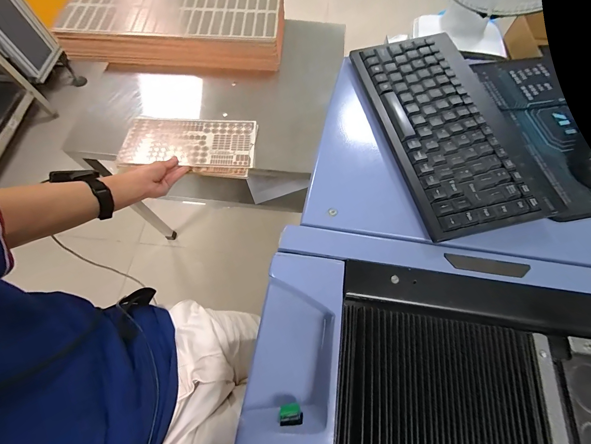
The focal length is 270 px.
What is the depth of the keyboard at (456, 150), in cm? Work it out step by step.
Endpoints: (415, 38), (500, 227)
True size ≈ 25.7 cm
Size in pixels = √((500 - 415)² + (227 - 38)²) = 207 px
Depth = focal length · true size / size in pixels = 270 · 25.7 / 207 = 33.5 cm
